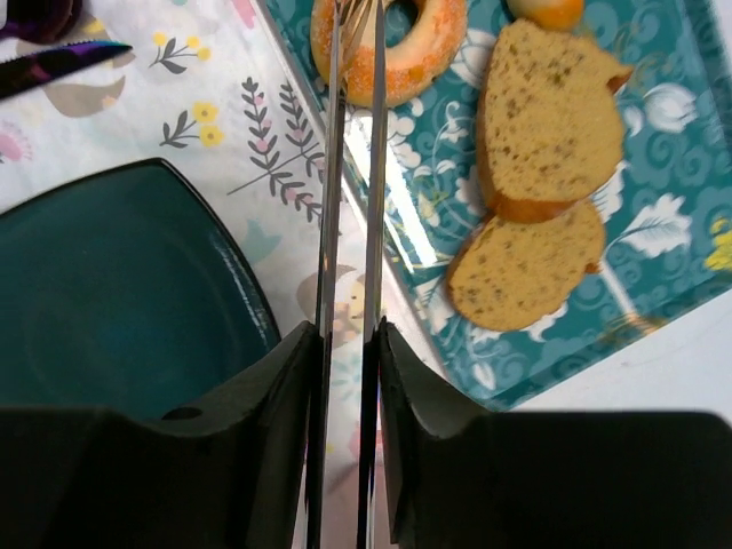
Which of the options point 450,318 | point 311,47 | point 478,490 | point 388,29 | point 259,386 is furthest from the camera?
point 450,318

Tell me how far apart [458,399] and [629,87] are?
317 mm

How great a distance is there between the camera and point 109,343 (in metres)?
0.276

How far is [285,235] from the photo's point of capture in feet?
0.968

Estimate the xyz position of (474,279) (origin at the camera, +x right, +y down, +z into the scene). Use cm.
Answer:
(7.0, -0.1, 29.0)

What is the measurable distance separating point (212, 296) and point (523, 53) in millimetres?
240

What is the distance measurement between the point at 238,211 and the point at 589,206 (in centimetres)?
22.8

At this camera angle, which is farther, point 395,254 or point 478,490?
point 395,254

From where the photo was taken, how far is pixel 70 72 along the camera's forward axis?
0.864ft

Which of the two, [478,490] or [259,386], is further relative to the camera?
[259,386]

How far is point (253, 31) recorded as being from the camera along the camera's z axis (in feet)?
0.895

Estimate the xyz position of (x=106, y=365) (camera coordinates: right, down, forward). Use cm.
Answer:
(-16.2, 5.3, 27.8)

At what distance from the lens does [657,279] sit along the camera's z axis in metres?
0.333

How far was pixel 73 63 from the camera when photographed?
262mm

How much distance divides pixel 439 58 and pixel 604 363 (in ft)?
0.831

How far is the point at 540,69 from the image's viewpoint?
0.266 m

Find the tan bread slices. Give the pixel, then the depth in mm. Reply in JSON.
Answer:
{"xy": [549, 114], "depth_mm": 264}

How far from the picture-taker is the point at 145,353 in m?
0.279
